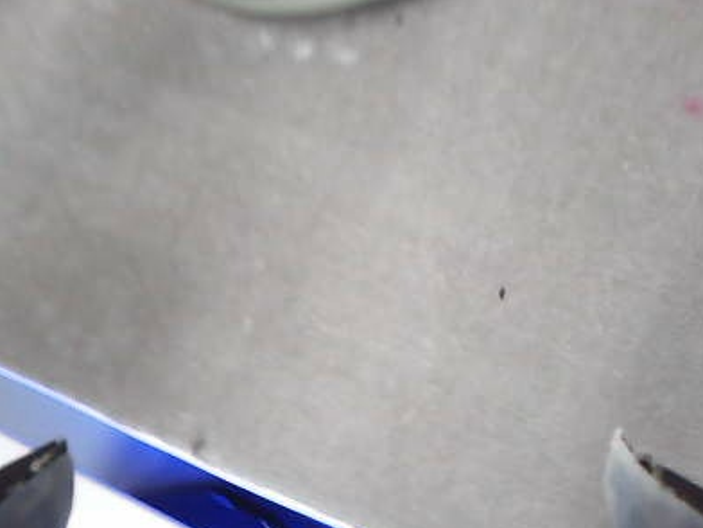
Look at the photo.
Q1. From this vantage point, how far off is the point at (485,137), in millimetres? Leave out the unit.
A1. 412

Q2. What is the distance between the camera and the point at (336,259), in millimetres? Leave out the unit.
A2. 401

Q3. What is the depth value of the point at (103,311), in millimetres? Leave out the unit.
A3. 411

